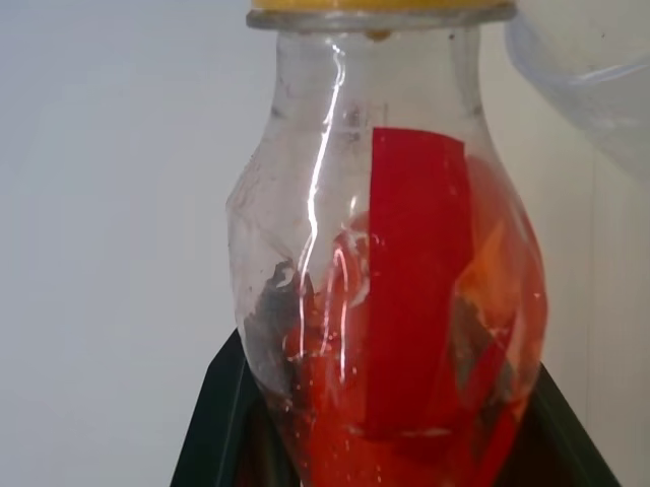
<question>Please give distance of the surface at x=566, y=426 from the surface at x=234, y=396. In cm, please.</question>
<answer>5.5 centimeters</answer>
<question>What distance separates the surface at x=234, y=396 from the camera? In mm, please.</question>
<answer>62 millimeters</answer>
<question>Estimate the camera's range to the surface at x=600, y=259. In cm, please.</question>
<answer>23.6 centimeters</answer>
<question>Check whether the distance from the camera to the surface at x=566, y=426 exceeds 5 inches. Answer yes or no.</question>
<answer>no</answer>
